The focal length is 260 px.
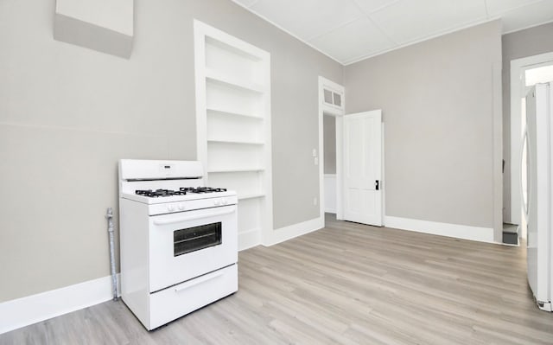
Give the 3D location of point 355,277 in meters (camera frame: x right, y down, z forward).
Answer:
(0.78, 1.03, 2.57)

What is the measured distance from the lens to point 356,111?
5043 millimetres

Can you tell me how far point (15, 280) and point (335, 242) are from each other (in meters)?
3.31

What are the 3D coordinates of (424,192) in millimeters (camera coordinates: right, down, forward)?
(2427, 325, 4262)

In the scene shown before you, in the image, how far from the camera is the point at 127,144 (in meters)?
2.32

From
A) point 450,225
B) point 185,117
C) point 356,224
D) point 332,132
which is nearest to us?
point 185,117

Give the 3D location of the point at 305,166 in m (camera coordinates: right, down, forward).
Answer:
(0.47, -0.10, 4.25)

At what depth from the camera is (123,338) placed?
1678 mm

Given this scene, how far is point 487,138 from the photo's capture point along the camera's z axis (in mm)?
3707

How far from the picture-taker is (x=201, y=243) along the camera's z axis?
205cm

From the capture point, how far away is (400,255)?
3.18m

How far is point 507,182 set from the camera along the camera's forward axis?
4020mm

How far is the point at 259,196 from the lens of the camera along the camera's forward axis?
3.60 meters

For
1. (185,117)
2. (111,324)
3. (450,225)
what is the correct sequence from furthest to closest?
(450,225)
(185,117)
(111,324)

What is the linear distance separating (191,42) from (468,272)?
12.2ft

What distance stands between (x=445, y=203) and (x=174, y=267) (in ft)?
13.2

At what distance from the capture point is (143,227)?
5.84 ft

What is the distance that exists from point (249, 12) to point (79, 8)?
6.74 ft

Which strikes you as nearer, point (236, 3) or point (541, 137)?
point (541, 137)

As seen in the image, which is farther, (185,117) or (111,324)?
(185,117)

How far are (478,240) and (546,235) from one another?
2.08m

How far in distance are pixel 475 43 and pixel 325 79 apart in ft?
7.27

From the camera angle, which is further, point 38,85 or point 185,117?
point 185,117
